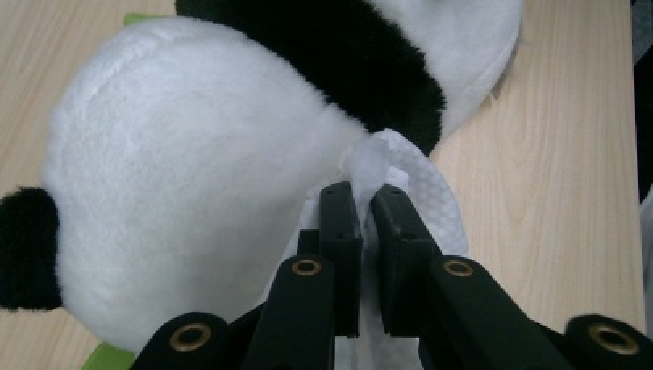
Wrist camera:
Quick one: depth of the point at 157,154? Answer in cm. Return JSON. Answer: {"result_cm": 11.0}
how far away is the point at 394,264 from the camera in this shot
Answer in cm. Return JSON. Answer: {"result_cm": 7.2}
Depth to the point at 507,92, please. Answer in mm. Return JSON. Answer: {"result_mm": 227}
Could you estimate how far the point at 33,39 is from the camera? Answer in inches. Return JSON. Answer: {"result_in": 10.4}
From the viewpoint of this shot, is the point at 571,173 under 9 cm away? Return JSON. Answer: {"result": false}
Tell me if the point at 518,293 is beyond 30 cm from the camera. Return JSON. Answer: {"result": false}
